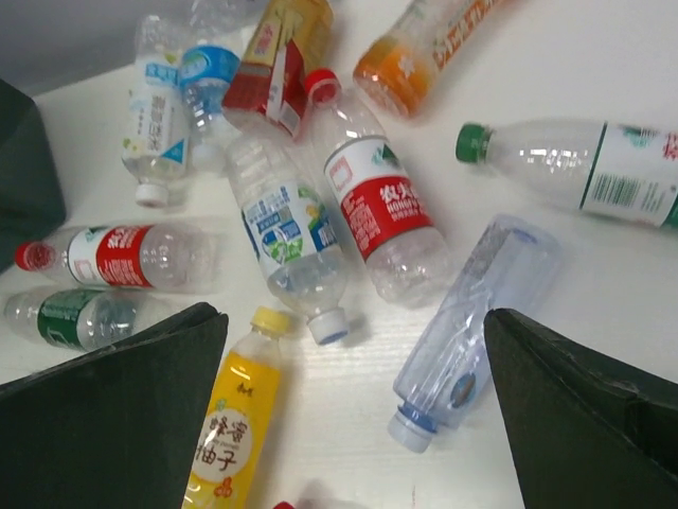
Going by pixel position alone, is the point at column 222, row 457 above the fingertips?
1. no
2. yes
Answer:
1.
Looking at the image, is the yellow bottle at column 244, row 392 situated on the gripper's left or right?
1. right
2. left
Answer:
2.
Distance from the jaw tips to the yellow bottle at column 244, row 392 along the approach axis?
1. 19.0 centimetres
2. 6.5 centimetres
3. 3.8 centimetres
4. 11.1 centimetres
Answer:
2.
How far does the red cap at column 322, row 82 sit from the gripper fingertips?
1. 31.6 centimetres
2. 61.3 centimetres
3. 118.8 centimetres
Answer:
1.
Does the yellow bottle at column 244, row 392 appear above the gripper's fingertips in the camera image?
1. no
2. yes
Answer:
1.
